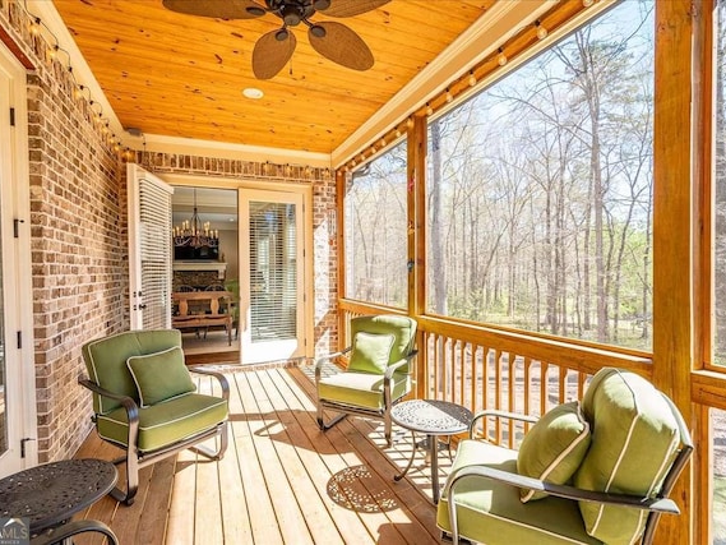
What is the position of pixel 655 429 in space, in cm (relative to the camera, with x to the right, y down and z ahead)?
(90, 49, 117)

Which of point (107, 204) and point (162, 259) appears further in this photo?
point (162, 259)

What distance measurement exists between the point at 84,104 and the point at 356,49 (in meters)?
2.46

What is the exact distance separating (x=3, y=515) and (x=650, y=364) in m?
2.62

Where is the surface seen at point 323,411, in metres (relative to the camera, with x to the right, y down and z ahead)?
(-0.34, 1.17, 3.13)

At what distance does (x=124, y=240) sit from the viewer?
167 inches

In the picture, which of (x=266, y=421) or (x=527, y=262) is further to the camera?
(x=266, y=421)

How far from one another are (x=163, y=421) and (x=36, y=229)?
55.0 inches

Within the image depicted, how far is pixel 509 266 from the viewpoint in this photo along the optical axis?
8.18 ft

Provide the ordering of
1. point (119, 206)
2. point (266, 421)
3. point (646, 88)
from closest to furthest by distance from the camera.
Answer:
1. point (646, 88)
2. point (266, 421)
3. point (119, 206)

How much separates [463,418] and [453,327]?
0.82m

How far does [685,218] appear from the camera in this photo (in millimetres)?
1550

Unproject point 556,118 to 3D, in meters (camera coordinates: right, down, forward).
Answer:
(1.11, -0.89, 2.17)

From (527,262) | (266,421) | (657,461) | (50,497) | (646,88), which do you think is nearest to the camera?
(657,461)

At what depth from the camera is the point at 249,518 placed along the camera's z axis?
200 cm

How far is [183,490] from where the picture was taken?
2.25m

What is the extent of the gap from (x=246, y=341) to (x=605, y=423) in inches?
168

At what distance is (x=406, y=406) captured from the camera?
7.60 ft

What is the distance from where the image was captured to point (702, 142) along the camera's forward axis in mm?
1548

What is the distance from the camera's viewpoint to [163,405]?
8.11ft

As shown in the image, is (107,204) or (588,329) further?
(107,204)

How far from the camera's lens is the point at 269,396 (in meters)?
3.90

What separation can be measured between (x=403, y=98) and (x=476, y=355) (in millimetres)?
2346
